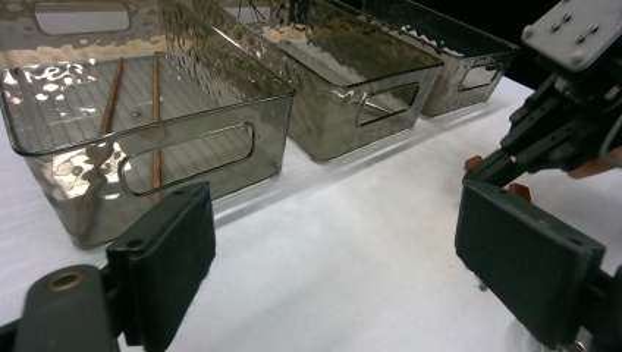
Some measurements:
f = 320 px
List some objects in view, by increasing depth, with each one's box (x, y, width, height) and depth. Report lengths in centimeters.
brown wooden chopstick: [153, 53, 10, 135]; 23.5 cm
transparent gray plastic bin: [192, 0, 251, 161]; 24.7 cm
brown wooden chopstick: [98, 57, 25, 78]; 27.1 cm
transparent gray plastic bin: [0, 0, 293, 248]; 29.2 cm
transparent gray plastic bin: [362, 0, 157, 117]; 35.6 cm

